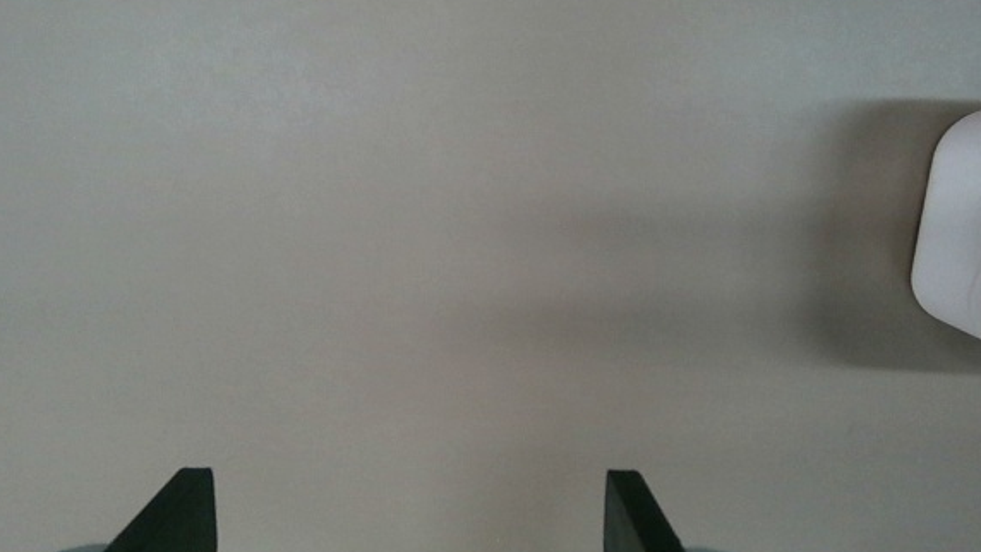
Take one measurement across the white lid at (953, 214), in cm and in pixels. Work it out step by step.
Real span ≈ 17.7 cm
Edges: (953, 126), (953, 326)
Span in pixels = 326 − 126 = 200 px
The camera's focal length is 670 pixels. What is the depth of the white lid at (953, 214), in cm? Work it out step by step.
Distance from the camera = focal length × real span ÷ span in pixels = 670 × 17.7 ÷ 200 = 59.3 cm
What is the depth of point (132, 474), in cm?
66.1
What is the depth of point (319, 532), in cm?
67.3
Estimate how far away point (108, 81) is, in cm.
59.4
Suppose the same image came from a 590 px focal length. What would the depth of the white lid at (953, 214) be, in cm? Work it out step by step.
Distance from the camera = focal length × real span ÷ span in pixels = 590 × 17.7 ÷ 200 = 52.2 cm
